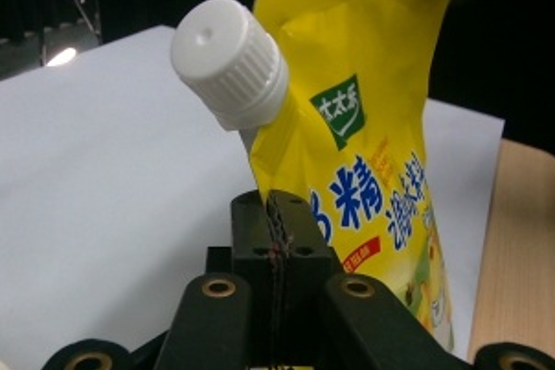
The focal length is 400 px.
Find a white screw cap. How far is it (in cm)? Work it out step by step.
Location: (228, 61)
Edges: (197, 94), (268, 35)
Apparent span = sqrt((268 - 197)^2 + (94 - 35)^2) = 92 px
Actual span: about 2.2 cm
Depth = focal length * actual span / apparent span = 400 * 2.2 / 92 = 9.6 cm
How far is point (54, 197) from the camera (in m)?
0.302
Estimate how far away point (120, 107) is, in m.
0.415
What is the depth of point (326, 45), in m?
0.120
